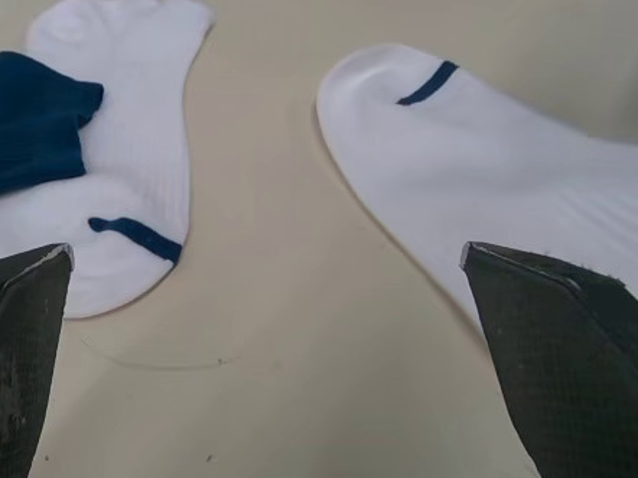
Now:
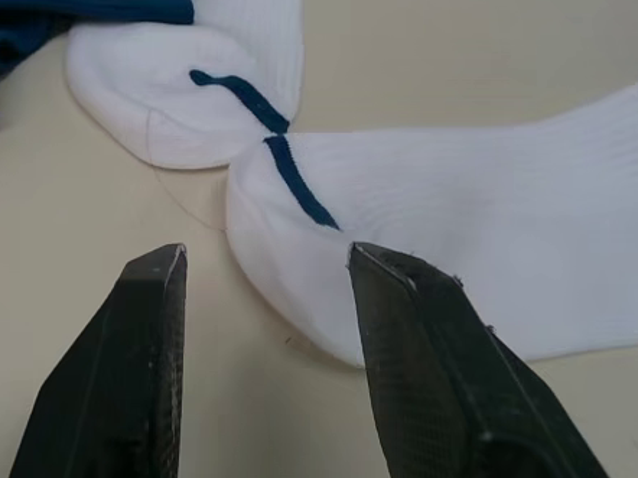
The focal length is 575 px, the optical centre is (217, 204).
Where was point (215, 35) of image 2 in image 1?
[105, 180]
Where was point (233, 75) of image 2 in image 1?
[122, 217]
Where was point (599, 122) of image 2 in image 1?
[463, 166]
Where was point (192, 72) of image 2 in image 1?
[90, 221]
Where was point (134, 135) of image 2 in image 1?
hidden
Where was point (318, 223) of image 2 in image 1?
hidden
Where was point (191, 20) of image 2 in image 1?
[83, 171]
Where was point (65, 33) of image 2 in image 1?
out of view
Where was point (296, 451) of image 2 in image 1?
out of view
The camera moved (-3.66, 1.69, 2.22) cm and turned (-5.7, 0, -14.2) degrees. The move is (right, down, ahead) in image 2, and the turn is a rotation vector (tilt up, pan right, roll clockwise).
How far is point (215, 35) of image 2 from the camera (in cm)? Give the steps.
Same point in image 1: (105, 180)
Lens distortion: small
With the camera's turn undone = (105, 180) rotated by (5.7, 0, 14.2) degrees = (120, 96)
Shift in x = 120 - 215 = -95 px
Pixels from centre = 120 - 217 = -97 px
Depth = (focal length · move right - pixels from centre · move ahead) / shift = (575 · (-3.66) - (-97) · 2.22) / (-95) = (-2104.5 - (-215.34)) / (-95) = -1889.16 / (-95) = 19.9 cm
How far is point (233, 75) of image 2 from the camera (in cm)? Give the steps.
Same point in image 1: (122, 217)
Lens distortion: small
With the camera's turn undone = (122, 217) rotated by (5.7, 0, 14.2) degrees = (128, 136)
Shift in x = 128 - 233 = -105 px
Pixels from centre = 128 - 217 = -89 px
Depth = (focal length · move right - pixels from centre · move ahead) / shift = (575 · (-3.66) - (-89) · 2.22) / (-105) = (-2104.5 - (-197.58)) / (-105) = -1906.92 / (-105) = 18.2 cm
